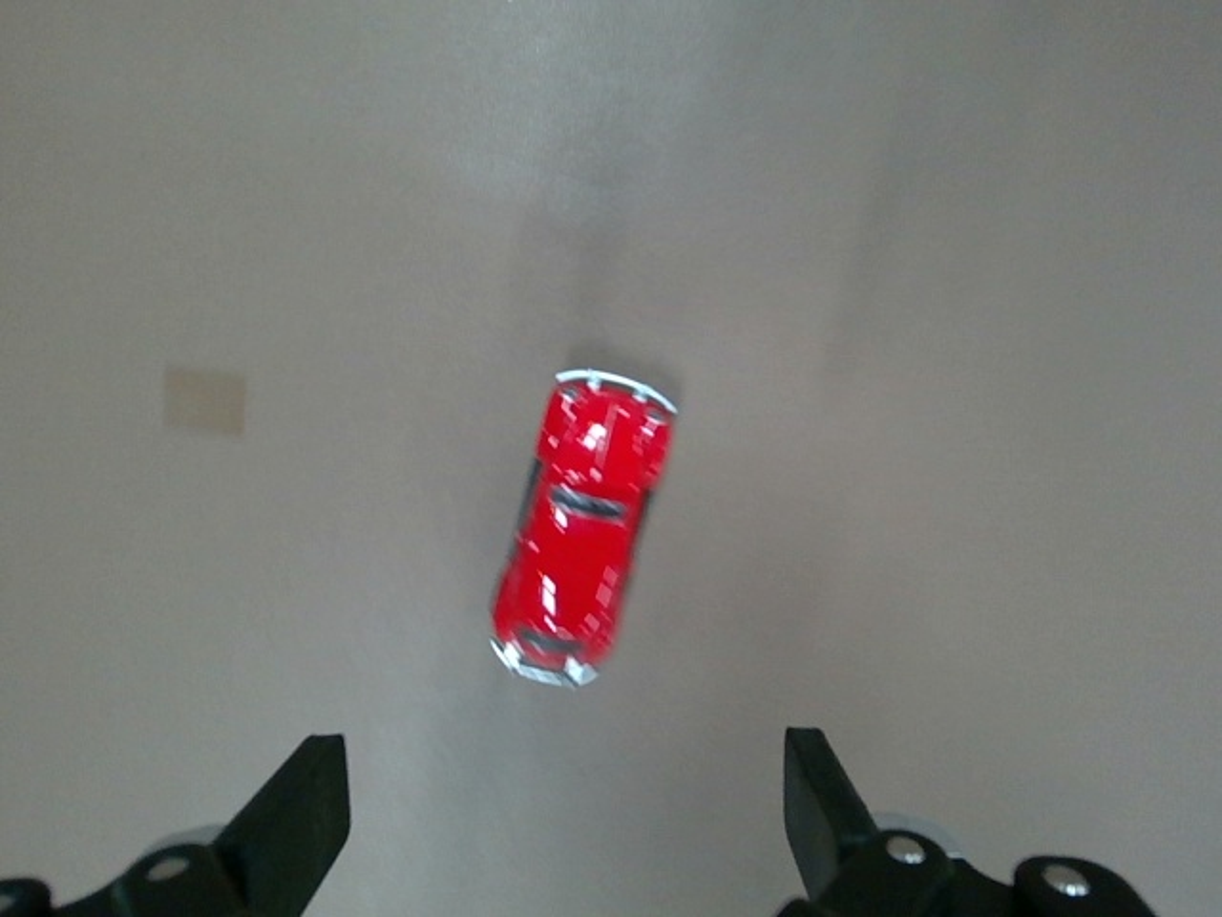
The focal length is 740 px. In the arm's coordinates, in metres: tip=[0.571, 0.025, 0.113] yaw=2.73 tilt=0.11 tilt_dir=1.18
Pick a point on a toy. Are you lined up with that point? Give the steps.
Toy: pixel (583, 530)
Where the gripper would land: (586, 590)
Gap right in the picture ≈ -0.001 m
Gap up in the picture ≈ 0.022 m
Picture right, in the arm's axes = (cos(yaw), sin(yaw)) = (cos(2.73), sin(2.73)) = (-0.916, 0.400)
Picture up, in the arm's axes = (-sin(yaw), cos(yaw)) = (-0.400, -0.916)
Move = gap right × picture right + gap up × picture up = -0.001 × (-0.916, 0.400) + 0.022 × (-0.400, -0.916) = (-0.008, -0.021) m
New position = tip + move = (0.571, 0.025) + (-0.008, -0.021) = (0.563, 0.004) m
Distance to move = √((-0.008)² + (-0.021)²) = 0.022 m
Lined up (within 0.02 m)? 0.022 ≥ 0.02, so no
